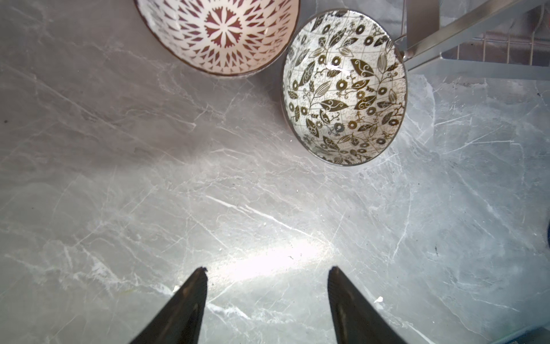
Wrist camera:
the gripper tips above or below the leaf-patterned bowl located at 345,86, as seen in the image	below
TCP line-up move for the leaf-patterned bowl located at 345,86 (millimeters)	right by 82; up by 69
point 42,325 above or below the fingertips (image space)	below
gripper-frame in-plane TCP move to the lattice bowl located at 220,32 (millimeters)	left by 44; up by 112
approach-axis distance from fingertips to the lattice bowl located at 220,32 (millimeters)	145
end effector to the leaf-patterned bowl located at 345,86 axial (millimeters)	159
